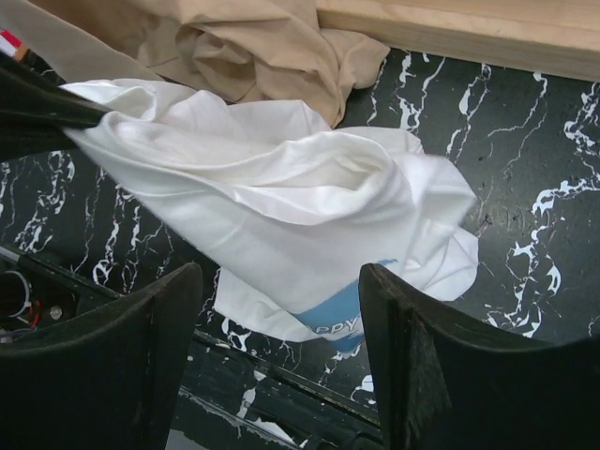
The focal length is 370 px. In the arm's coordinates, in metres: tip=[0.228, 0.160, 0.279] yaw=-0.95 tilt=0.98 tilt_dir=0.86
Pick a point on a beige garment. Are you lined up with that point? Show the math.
Beige garment: pixel (247, 51)
Where the gripper would land if lowered vertically: (323, 263)
Error right in the image ~ -0.110 m
Error up in the image ~ 0.212 m
Image right, in the arm's axes = (cos(yaw), sin(yaw)) = (cos(-0.95), sin(-0.95)) = (0.582, -0.813)
Image up, in the arm's axes = (-sin(yaw), cos(yaw)) = (0.813, 0.582)
Move = error right * image right + error up * image up = -0.110 * (0.582, -0.813) + 0.212 * (0.813, 0.582) = (0.108, 0.213) m
New position = tip + move = (0.228, 0.160) + (0.108, 0.213) = (0.336, 0.373) m
Length of the move = sqrt(0.108**2 + 0.213**2) = 0.239 m
Lined up (within 0.02 m)? 0.239 >= 0.02, so no
